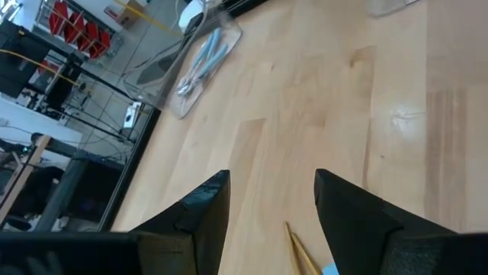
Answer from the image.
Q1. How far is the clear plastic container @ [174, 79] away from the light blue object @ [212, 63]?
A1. roughly 0.15 metres

